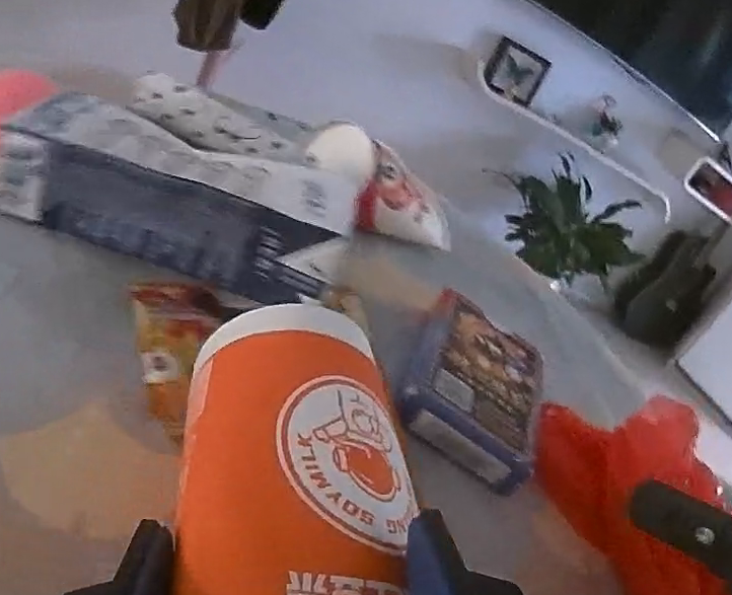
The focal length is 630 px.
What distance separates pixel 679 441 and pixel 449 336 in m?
0.11

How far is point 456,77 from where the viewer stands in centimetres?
181.8

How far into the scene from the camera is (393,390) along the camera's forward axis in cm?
24.5

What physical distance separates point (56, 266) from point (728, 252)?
2.76 meters

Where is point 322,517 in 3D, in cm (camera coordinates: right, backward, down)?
(-0.7, -10.7, 3.9)

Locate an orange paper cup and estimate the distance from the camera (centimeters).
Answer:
[294, 520], 10.5 centimeters

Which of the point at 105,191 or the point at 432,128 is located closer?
the point at 105,191

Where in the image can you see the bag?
(616,495)

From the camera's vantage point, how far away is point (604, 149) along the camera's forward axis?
1.98m

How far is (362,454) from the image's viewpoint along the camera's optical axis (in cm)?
12.2

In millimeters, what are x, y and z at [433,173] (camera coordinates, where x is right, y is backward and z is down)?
(224, -2016, -406)

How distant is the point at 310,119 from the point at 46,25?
83.9 centimetres

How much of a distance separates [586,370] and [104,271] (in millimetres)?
271

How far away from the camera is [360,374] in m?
0.14

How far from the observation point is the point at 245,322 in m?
0.15

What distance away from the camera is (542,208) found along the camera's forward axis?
1.89 metres

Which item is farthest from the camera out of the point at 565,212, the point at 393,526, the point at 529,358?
the point at 565,212

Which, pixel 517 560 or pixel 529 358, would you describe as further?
pixel 529 358

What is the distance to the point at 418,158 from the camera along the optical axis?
197.6cm
